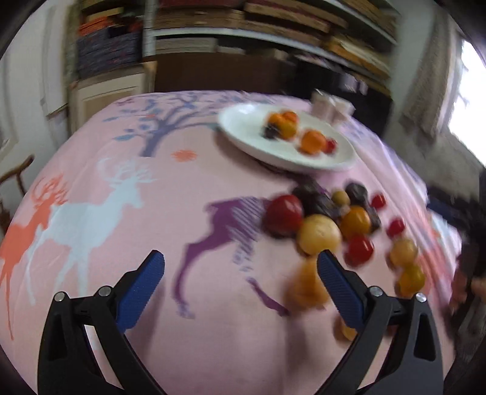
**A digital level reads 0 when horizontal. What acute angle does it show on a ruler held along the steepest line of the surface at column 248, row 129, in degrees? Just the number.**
9

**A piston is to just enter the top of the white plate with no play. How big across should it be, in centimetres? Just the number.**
24.0

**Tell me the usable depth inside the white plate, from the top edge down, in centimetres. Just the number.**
2.9

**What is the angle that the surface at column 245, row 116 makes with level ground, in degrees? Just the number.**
30

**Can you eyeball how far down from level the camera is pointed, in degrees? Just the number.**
44

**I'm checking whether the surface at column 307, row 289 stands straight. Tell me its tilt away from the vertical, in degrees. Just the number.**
34

